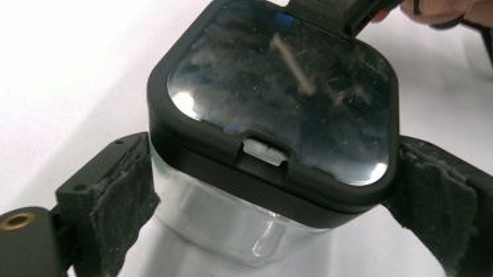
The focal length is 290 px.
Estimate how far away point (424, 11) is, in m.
0.17
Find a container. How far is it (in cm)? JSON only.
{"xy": [274, 119], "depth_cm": 8.0}
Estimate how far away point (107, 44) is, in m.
0.20
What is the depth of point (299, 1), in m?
0.10
